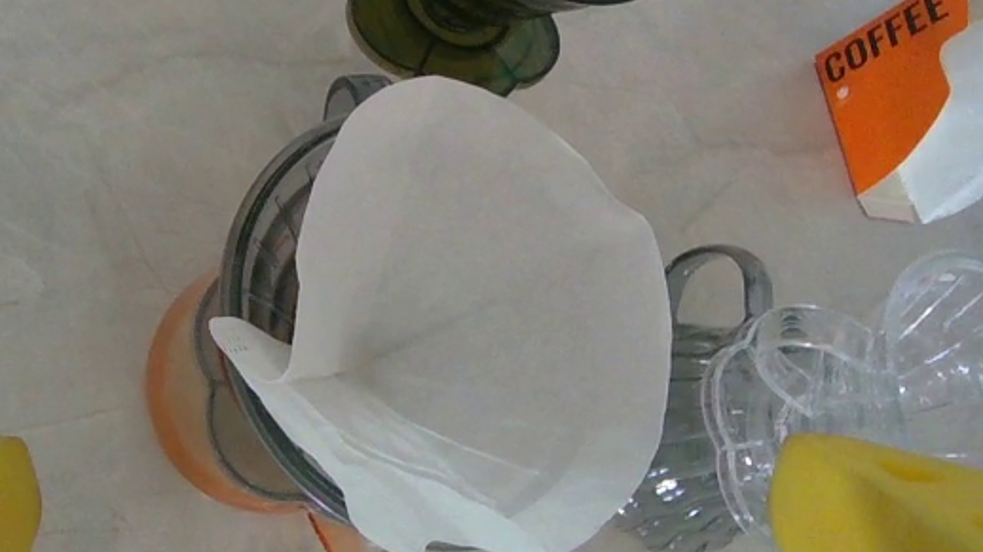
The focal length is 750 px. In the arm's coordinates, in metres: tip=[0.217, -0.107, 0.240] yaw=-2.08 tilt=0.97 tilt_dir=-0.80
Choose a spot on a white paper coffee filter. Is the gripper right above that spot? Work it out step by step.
White paper coffee filter: at (473, 378)
Going straight down, the gripper lands at: (168, 534)
Offset right in the picture ~ 0.059 m
Offset up in the picture ~ 0.036 m
Picture right, in the arm's axes = (cos(yaw), sin(yaw)) = (cos(-2.08), sin(-2.08)) = (-0.487, -0.873)
Picture up, in the arm's axes = (-sin(yaw), cos(yaw)) = (0.873, -0.487)
Move = offset right * picture right + offset up * picture up = 0.059 * (-0.487, -0.873) + 0.036 * (0.873, -0.487) = (0.003, -0.069) m
New position = tip + move = (0.217, -0.107) + (0.003, -0.069) = (0.220, -0.176) m
Distance to move = sqrt(0.003**2 + (-0.069)**2) = 0.069 m
Lined up (within 0.02 m)? 0.069 >= 0.02, so no
